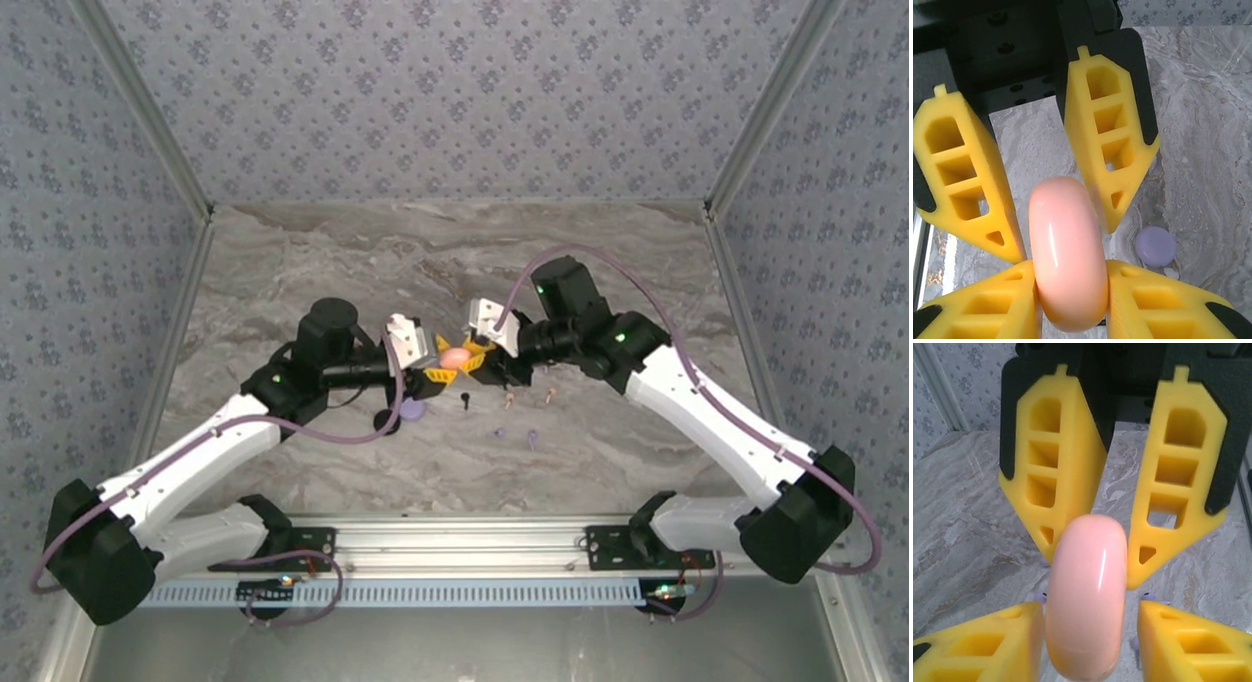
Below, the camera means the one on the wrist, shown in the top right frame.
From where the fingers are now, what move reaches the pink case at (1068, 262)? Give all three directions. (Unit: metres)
Left 0.001m / up 0.018m / back 0.013m
